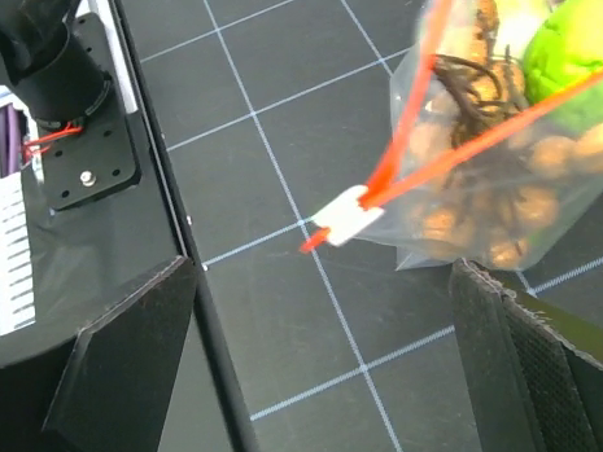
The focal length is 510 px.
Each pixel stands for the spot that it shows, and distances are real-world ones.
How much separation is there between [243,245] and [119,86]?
0.190 meters

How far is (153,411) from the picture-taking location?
0.121 m

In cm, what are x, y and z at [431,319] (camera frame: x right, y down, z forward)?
(7.7, 5.5, 29.7)

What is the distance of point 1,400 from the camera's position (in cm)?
6.6

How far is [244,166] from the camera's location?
37.0 cm

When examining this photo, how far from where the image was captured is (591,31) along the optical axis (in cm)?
19.2

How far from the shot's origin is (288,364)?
30.2 centimetres

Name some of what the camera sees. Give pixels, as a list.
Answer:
- white slider (349,215)

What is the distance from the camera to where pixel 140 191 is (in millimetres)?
375

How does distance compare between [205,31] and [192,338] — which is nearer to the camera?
[192,338]

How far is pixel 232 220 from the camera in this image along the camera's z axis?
0.352m

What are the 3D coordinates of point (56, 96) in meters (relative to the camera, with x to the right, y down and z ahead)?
(-0.179, -0.095, 0.376)

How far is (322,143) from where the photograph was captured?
1.202 feet

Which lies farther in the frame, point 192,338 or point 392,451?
point 192,338

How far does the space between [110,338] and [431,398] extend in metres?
0.224

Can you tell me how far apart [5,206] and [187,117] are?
0.498 ft

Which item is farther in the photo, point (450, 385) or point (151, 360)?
point (450, 385)

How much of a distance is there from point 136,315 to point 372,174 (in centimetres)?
25.9
